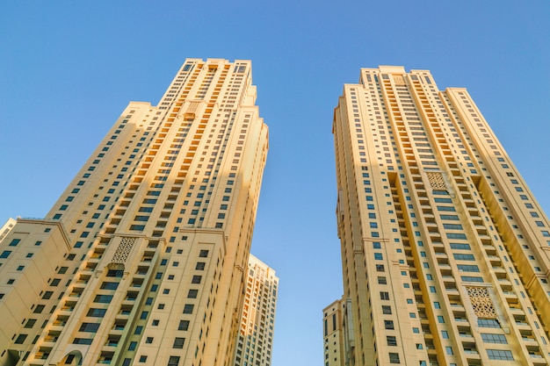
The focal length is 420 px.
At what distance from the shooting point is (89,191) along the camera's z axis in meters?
70.5

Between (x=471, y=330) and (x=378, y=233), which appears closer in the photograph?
(x=471, y=330)

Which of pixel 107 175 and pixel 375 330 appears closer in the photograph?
pixel 375 330

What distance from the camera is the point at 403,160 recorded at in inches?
3088

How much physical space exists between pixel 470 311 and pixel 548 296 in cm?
1043

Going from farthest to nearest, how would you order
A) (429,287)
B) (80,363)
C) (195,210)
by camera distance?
(195,210) → (429,287) → (80,363)

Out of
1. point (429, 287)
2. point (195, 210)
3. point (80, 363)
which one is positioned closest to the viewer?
point (80, 363)

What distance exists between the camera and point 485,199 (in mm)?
72875

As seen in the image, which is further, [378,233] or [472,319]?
[378,233]

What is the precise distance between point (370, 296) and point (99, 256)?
38986 mm

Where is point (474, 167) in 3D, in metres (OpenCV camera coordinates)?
(36.34, -2.89, 76.94)

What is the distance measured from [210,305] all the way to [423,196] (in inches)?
1591

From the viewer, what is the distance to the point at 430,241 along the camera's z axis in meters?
62.8

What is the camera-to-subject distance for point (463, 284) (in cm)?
5622

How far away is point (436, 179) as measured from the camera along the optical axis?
73812mm

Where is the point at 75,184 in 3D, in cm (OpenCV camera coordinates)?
(-3413, 30, 7194)

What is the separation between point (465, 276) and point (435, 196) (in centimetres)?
1680

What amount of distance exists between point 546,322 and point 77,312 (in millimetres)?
58509

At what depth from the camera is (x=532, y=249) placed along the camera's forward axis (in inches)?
2367

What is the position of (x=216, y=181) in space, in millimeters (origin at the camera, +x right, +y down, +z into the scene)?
(-10410, -313, 75062)

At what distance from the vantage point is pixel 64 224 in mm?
64188

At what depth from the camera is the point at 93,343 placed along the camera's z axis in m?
48.8

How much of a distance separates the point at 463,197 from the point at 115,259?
56.4 metres
